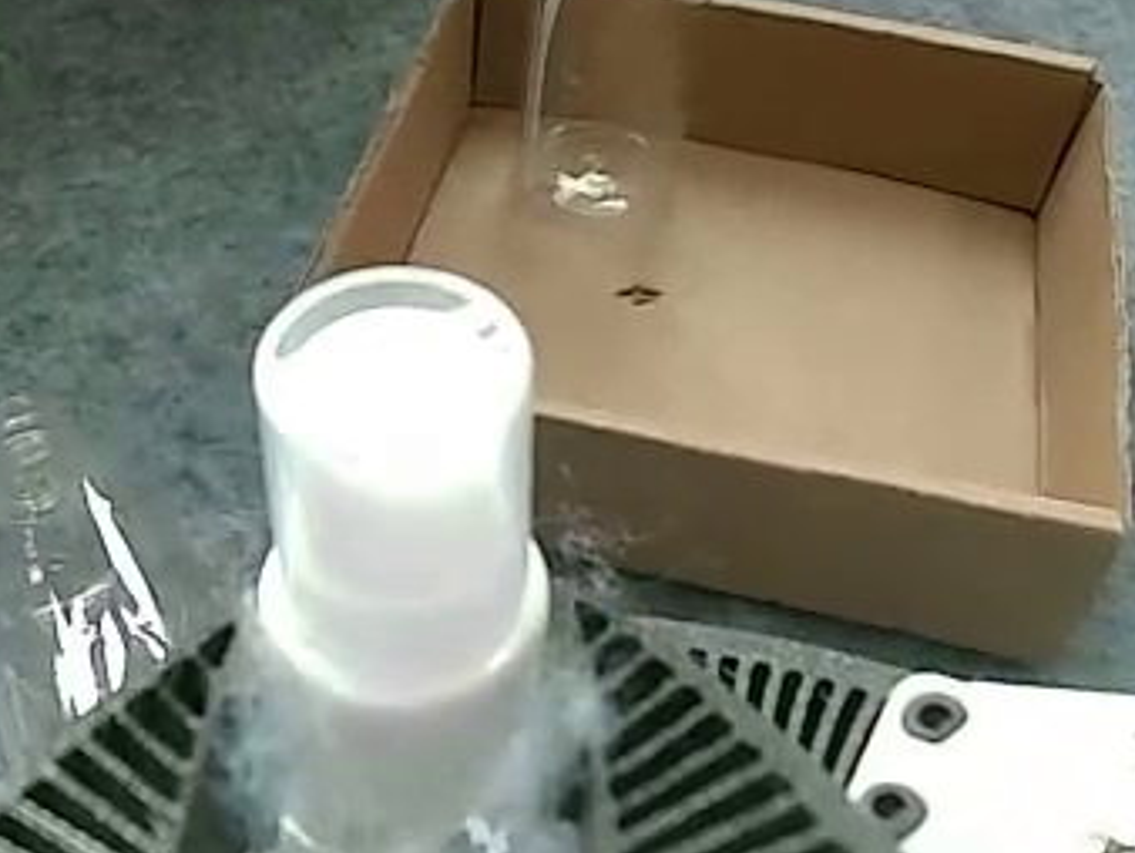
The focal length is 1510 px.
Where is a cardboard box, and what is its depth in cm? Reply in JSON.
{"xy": [831, 374], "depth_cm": 34.1}
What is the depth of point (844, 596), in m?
0.29
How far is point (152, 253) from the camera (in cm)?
36.4
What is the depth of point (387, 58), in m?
0.42
